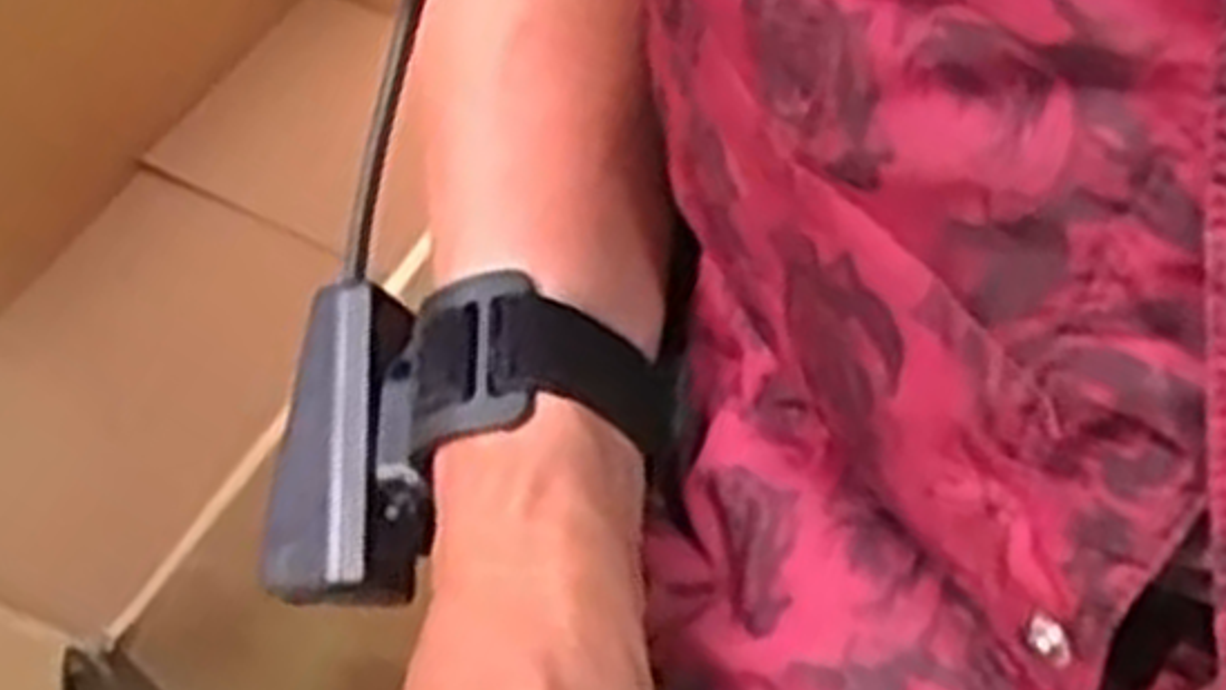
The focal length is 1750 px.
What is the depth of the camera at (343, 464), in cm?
39.3
